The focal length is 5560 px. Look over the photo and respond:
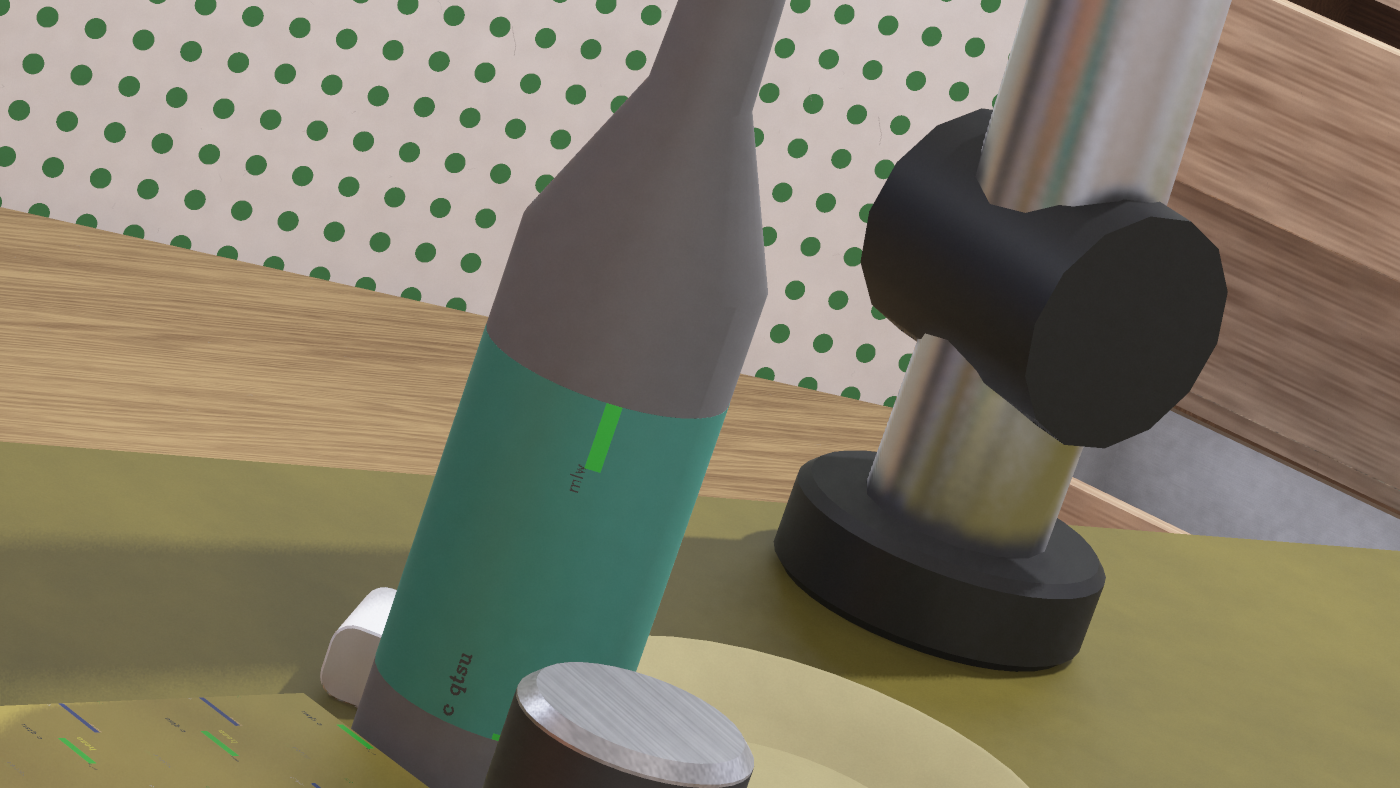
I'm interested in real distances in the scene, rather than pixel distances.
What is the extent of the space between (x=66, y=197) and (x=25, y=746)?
2719 millimetres

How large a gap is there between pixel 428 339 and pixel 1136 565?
2.169 meters

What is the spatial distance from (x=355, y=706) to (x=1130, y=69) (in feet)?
1.237

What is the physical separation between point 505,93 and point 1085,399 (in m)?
2.394

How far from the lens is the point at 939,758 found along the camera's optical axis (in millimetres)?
1825

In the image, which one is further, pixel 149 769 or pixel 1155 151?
pixel 1155 151

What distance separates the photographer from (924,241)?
6.454 ft

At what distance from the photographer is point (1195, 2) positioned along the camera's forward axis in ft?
6.299

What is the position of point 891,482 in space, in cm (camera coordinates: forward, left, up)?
(198.8, -6.9, -3.2)

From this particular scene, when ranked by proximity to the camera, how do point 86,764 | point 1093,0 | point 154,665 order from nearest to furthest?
1. point 86,764
2. point 154,665
3. point 1093,0

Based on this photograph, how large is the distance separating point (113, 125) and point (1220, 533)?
1216 mm

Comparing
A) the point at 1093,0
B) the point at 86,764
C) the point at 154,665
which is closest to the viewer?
the point at 86,764

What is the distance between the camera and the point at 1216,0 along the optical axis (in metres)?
1.926

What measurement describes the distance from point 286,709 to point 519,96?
269.0 centimetres

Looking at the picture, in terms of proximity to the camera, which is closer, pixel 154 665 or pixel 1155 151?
pixel 154 665

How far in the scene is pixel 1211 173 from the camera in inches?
123.11

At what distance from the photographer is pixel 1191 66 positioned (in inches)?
76.07

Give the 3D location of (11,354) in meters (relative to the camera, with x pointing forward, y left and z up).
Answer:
(3.932, 0.487, 0.028)

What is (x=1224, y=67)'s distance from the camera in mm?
3116

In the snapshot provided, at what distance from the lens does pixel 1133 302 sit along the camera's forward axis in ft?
6.381

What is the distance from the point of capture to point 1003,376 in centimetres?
194.5

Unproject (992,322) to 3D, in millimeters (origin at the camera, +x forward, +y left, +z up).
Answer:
(1940, -102, 25)

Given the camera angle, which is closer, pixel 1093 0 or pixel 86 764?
pixel 86 764
